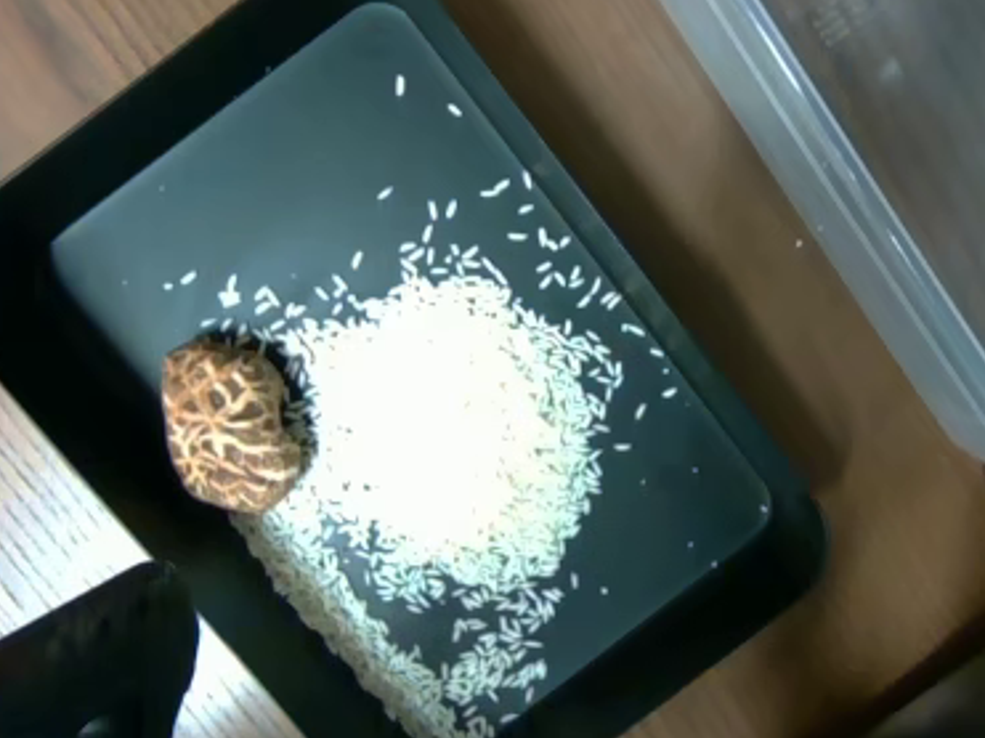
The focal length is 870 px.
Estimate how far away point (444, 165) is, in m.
0.317
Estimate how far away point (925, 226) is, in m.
0.333
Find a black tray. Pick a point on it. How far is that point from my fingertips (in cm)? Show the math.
Where the fingertips would meet: pixel (595, 604), depth ~ 9.5 cm
Black tray: pixel (128, 208), depth ~ 31.2 cm
Forward = object depth - fingertip depth = 31.2 - 9.5 = 21.7 cm
Right of the fingertips ~ -17.2 cm
Down from the fingertips ~ -6.7 cm
Total distance = sqrt(forward**2 + right**2 + down**2) = sqrt(21.7**2 + (-17.2)**2 + (-6.7)**2) = 28.5 cm
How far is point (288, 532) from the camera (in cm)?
32.4
